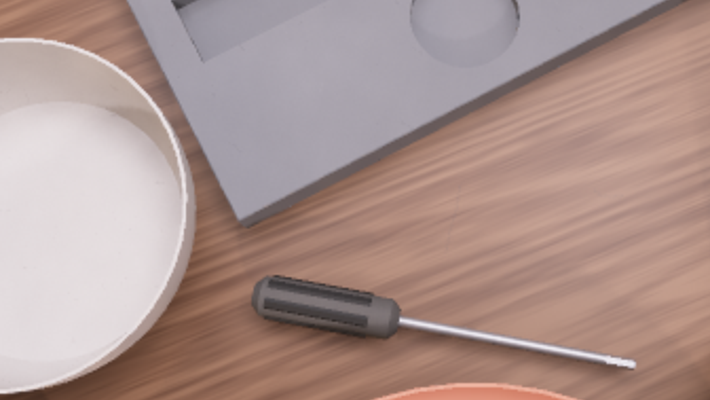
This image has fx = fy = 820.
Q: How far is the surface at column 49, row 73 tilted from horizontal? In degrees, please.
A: Roughly 72°.
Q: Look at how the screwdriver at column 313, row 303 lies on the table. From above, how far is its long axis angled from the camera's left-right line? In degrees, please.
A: Roughly 11°.
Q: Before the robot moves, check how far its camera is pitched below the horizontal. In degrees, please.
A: Roughly 78°.
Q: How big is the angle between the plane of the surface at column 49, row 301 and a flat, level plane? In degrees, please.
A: Roughly 0°.
